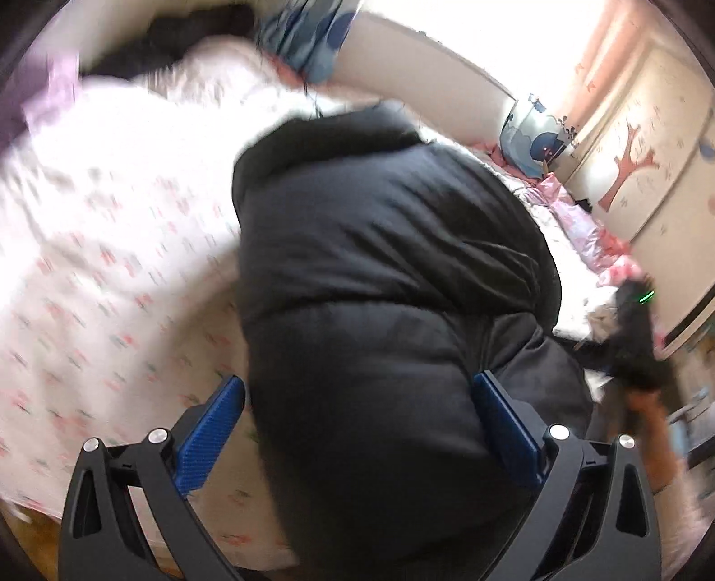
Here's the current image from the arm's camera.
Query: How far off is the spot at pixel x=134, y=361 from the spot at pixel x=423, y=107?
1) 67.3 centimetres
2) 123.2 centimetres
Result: 2)
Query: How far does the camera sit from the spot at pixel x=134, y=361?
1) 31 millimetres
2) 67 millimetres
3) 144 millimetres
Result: 3)
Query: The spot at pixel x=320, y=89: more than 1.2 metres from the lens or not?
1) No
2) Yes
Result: 1)
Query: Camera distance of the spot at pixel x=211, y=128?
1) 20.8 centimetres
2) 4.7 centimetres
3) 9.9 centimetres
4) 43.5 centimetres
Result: 4)
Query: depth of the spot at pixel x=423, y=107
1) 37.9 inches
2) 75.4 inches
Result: 1)
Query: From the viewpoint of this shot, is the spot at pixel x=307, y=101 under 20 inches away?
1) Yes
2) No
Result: 2)
